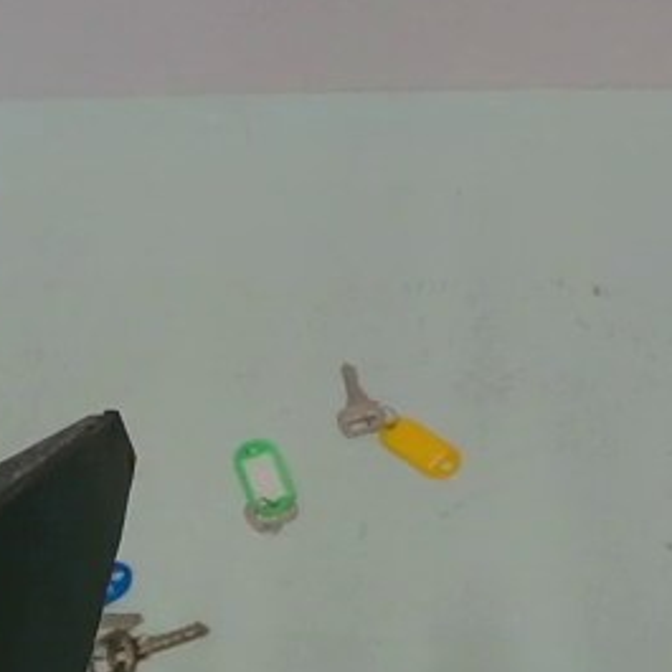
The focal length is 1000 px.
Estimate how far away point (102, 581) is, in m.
0.139
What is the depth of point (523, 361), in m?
0.553
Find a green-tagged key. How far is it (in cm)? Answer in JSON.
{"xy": [259, 462], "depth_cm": 50.5}
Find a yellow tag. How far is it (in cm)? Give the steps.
Position in the image: (404, 437)
Opposite edges: (388, 426), (456, 471)
Size in pixels = sqrt((456 - 388)**2 + (471 - 426)**2) = 82 px
Real size ~ 4.3 cm
Distance from the camera = focal length * real size / size in pixels = 1000 * 4.3 / 82 = 52.4 cm
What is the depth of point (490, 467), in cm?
50.0
